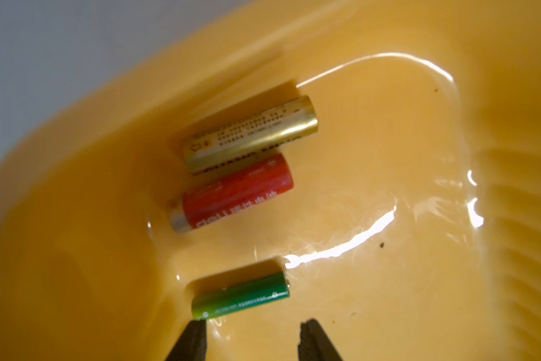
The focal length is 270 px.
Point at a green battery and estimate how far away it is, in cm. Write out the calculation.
Position in the image: (252, 294)
Edge pixels: (192, 311), (286, 283)
Span in the image = sqrt((286 - 192)**2 + (311 - 283)**2) = 98 px
True span ~ 4.5 cm
Distance = focal length * true span / span in the image = 270 * 4.5 / 98 = 12.4 cm
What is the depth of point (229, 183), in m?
0.102
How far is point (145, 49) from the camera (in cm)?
9.6
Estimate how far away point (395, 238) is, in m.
0.121
